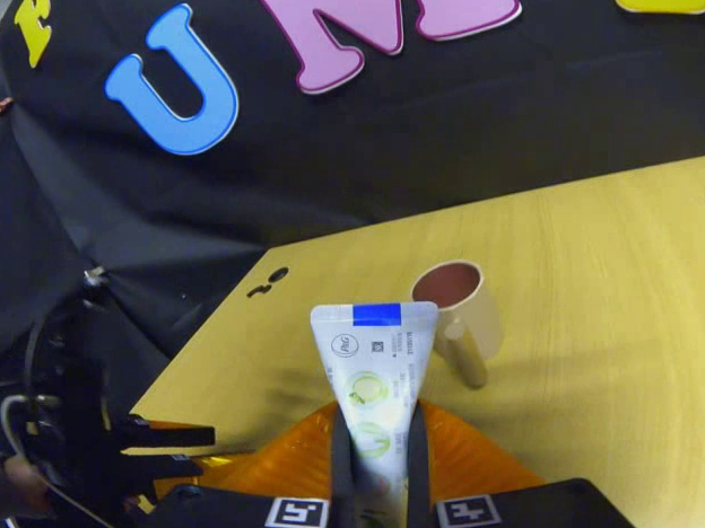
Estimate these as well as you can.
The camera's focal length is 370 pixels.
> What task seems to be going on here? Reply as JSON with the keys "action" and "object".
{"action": "holding or moving", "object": "white squeeze tube"}
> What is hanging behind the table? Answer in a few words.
A black cloth with colourful letters
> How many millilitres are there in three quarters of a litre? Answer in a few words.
750 millilitres
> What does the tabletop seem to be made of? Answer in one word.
Wood
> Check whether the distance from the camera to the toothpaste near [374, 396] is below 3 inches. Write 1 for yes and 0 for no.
0
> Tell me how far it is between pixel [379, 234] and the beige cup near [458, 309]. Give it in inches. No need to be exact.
18
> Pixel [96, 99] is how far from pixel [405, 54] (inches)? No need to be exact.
28
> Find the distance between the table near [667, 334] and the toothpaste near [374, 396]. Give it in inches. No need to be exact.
13
